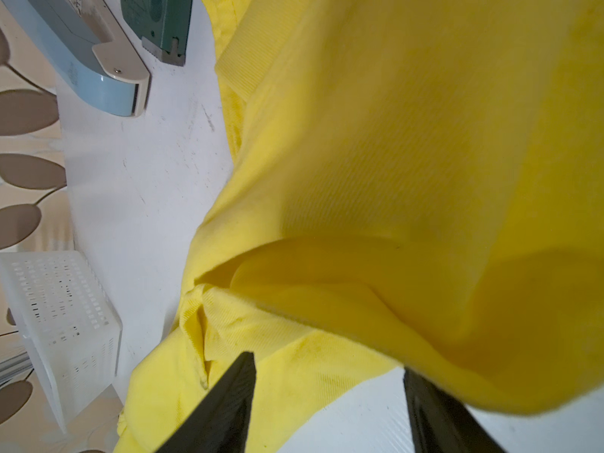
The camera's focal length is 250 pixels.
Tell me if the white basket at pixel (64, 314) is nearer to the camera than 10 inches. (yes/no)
No
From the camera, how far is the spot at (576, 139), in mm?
Around 78 millimetres
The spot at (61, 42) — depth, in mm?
Around 219 millimetres
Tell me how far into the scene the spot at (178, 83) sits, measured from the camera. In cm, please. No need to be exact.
Around 22 centimetres
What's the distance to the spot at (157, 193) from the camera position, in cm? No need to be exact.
Around 30 centimetres
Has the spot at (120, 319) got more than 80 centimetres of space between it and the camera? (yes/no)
No
